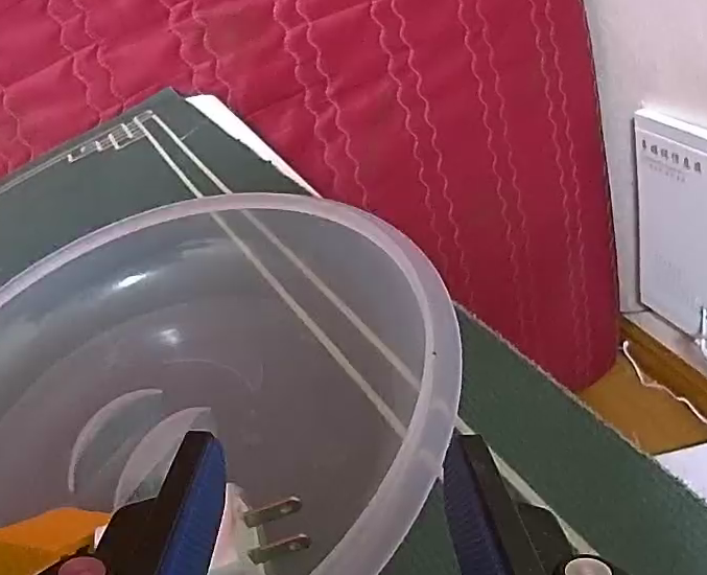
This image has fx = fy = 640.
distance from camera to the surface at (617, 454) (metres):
0.17
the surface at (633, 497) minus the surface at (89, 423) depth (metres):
-0.07
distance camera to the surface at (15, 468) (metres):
0.22
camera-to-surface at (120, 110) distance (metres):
0.56
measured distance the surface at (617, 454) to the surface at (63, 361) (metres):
0.22
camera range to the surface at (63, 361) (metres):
0.26
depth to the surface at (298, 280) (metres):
0.27
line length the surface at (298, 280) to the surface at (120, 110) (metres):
0.39
